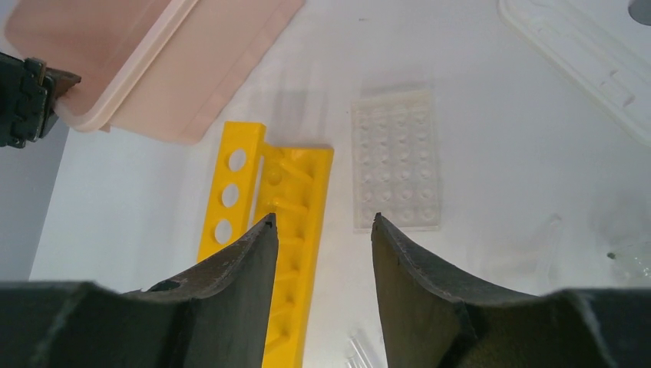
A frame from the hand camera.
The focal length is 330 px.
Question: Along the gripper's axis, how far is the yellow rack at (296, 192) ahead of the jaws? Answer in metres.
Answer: 0.132 m.

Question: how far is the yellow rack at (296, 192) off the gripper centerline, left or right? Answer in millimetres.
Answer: Left 31 mm.

